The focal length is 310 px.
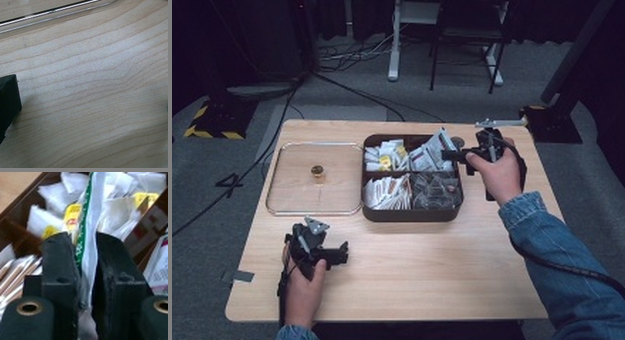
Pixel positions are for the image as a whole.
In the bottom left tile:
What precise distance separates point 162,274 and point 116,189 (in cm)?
9.6

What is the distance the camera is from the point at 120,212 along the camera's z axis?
28.7 cm

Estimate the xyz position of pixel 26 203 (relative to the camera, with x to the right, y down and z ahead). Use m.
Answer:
(-0.062, -0.056, 0.322)

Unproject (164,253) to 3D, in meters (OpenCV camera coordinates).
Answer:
(0.069, -0.003, 0.273)

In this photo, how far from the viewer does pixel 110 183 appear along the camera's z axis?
12.52 inches

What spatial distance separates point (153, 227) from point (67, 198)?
95 mm

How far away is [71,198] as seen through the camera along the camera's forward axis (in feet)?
1.056

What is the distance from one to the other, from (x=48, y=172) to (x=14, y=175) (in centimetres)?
13.2

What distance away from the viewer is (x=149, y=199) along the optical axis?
0.291m

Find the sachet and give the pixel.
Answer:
[95,193]

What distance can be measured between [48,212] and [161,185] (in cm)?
12.0

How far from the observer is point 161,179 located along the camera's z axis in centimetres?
30.1

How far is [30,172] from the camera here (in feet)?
1.438

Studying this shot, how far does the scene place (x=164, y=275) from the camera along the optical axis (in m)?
0.256

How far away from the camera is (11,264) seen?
0.297m
